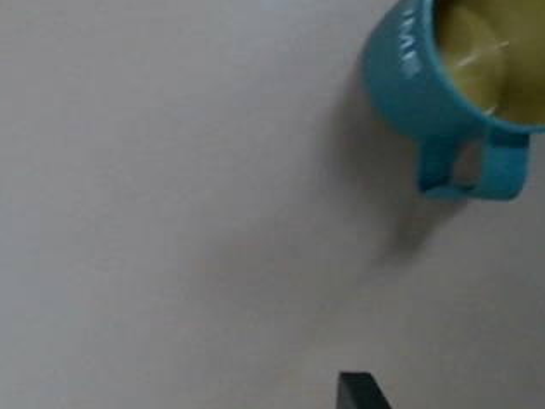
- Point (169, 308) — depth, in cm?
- 33.5cm
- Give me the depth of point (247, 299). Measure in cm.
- 34.1cm
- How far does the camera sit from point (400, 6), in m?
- 0.297m
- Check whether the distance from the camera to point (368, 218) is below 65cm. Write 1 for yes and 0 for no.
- 1
